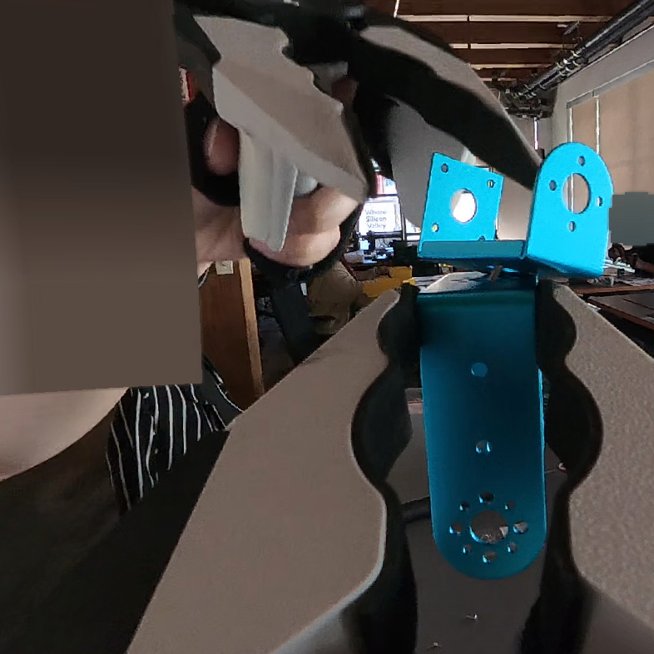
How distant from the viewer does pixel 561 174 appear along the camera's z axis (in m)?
0.131

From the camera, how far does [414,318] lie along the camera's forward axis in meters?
0.133

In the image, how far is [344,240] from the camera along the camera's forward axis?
11.58 inches

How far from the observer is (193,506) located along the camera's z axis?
0.087 meters
